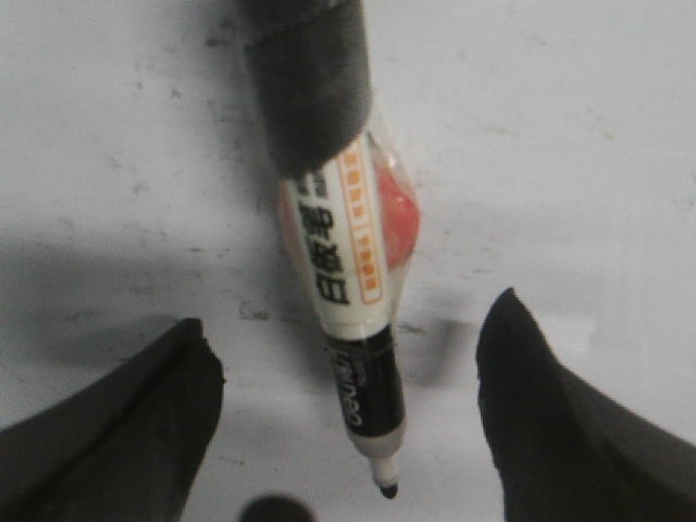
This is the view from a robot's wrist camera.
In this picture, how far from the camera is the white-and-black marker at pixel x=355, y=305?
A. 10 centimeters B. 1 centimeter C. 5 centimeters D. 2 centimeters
A
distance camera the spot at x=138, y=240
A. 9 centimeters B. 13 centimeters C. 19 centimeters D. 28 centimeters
B
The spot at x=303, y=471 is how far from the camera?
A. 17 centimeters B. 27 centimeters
A
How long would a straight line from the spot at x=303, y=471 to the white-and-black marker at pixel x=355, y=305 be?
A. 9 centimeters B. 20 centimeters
A
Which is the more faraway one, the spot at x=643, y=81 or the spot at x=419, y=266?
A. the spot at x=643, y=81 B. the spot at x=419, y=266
B
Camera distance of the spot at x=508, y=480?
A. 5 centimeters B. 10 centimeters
B
